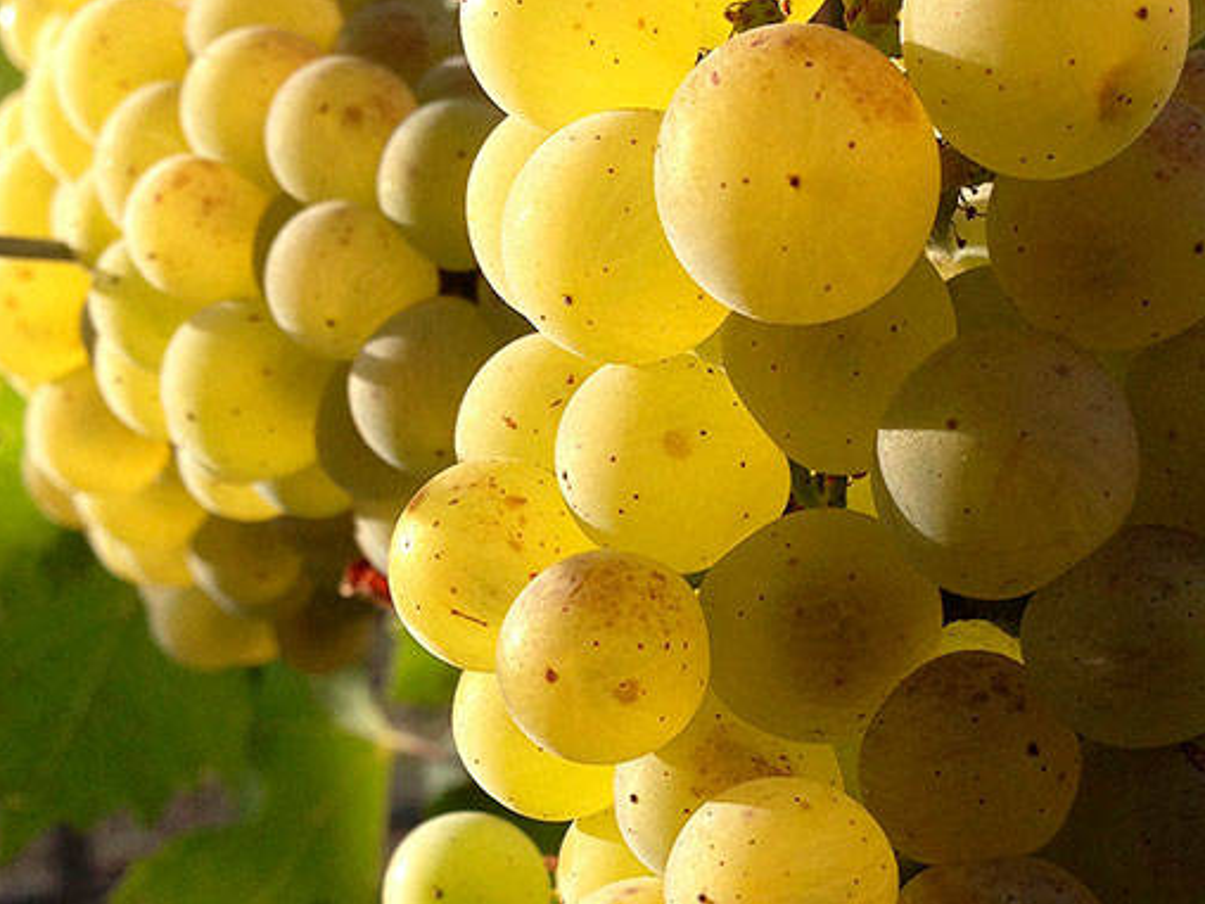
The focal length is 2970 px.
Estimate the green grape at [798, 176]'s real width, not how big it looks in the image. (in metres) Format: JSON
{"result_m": 0.017}
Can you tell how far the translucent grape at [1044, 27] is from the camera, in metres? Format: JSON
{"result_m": 0.160}
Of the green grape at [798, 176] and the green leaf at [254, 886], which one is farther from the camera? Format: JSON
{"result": "green leaf"}
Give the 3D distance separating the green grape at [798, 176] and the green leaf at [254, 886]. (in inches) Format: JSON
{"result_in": 8.4}
